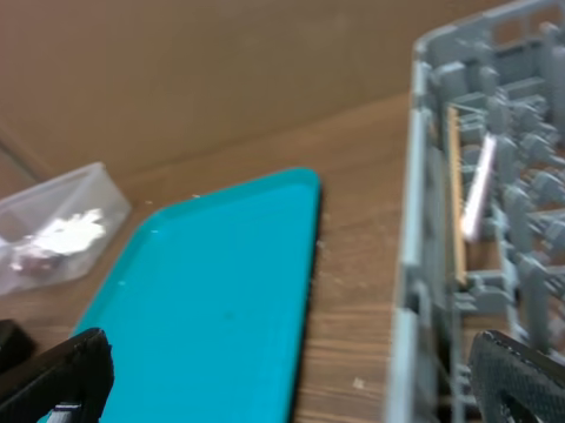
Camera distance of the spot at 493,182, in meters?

0.317 m

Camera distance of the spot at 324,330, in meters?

0.321 m

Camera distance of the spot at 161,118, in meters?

0.710 m

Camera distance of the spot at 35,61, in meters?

0.692 m

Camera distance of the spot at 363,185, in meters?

0.446 m

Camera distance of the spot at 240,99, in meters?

0.642 m

